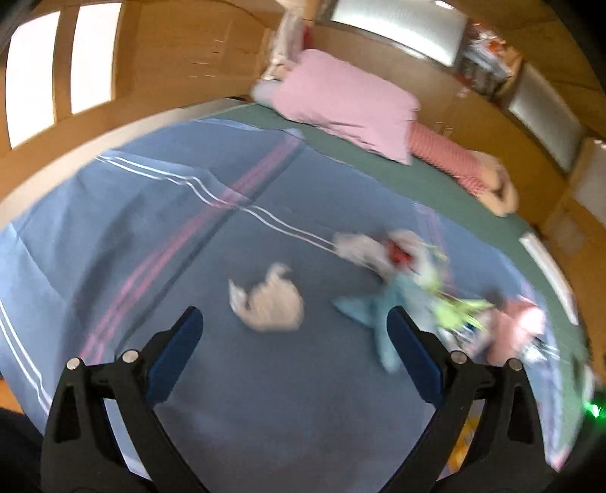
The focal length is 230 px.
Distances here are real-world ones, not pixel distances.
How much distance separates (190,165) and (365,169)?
0.392 meters

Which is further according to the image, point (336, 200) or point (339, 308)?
point (336, 200)

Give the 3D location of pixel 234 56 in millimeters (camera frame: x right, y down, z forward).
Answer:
(-197, -619, 568)

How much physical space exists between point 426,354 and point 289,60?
1.136 meters

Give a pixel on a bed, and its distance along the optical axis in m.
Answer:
[125, 243], 0.205 m

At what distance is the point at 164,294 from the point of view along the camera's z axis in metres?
0.186

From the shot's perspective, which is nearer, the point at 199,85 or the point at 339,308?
the point at 339,308

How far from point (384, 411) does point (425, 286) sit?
0.147 m

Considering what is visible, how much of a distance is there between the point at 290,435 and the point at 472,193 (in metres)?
1.011

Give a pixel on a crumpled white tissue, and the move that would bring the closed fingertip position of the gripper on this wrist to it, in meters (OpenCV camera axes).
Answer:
(269, 303), offset (-0.019, 0.013, 0.051)

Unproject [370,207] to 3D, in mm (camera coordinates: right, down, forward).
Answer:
(136, -64, 391)

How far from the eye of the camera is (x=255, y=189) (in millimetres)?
341

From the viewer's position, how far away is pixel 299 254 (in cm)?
26.8

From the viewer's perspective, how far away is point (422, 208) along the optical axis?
1.503ft

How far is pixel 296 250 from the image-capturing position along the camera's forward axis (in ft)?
0.889

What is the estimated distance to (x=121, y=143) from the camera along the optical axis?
372 millimetres

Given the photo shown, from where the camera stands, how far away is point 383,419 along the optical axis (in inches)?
5.85

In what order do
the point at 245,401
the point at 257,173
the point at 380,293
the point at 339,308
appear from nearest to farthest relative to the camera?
the point at 245,401 < the point at 339,308 < the point at 380,293 < the point at 257,173

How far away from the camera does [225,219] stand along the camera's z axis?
0.904 feet
